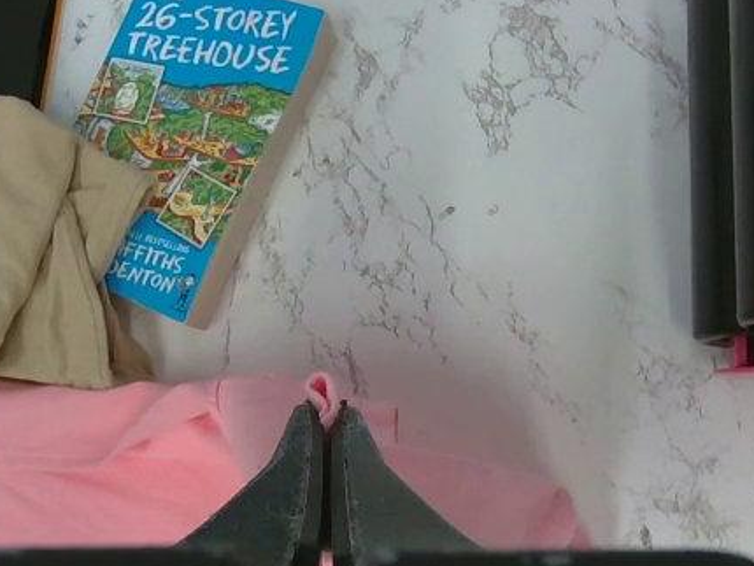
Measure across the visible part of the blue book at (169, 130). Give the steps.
Actual span ≈ 12.9 cm
Edges: (88, 95), (273, 176)
Span in pixels = √((273 − 88)² + (176 − 95)²) = 202 px
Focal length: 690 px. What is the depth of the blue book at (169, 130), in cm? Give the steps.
Depth = focal length × actual span ÷ span in pixels = 690 × 12.9 ÷ 202 = 44.1 cm
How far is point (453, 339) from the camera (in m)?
0.38
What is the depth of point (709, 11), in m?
0.33
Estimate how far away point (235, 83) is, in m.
0.40
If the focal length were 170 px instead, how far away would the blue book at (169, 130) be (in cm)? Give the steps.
Depth = focal length × actual span ÷ span in pixels = 170 × 12.9 ÷ 202 = 10.9 cm
